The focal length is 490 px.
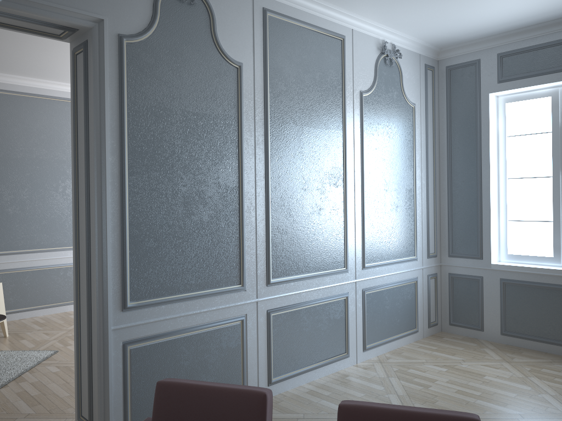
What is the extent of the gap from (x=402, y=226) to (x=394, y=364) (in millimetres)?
1182

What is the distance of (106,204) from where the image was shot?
2464 millimetres

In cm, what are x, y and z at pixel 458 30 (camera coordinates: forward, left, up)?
(418, -152, 147)

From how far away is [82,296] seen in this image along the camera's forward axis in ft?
8.48

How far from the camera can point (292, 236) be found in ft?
11.1

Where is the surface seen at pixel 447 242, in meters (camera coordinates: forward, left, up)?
(4.72, -1.62, -0.39)

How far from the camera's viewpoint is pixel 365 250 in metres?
3.95

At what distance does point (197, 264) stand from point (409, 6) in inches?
97.1

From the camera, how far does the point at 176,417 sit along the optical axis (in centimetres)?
178

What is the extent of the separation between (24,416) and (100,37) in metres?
2.31

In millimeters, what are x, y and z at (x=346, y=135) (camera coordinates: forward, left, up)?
(3767, -503, 518)

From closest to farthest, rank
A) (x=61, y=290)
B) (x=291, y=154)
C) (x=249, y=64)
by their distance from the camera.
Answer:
(x=249, y=64), (x=291, y=154), (x=61, y=290)

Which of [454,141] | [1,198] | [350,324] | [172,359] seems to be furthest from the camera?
[1,198]

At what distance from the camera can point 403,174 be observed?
434cm

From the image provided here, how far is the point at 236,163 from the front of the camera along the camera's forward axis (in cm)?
305

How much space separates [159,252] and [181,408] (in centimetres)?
106

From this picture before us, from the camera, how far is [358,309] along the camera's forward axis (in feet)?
12.7

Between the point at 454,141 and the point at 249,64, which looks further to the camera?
the point at 454,141

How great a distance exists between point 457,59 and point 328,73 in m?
1.68

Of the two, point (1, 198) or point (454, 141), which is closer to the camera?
point (454, 141)

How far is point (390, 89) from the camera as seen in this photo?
4.21m

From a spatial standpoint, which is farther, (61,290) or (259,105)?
(61,290)

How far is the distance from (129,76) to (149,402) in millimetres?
1747
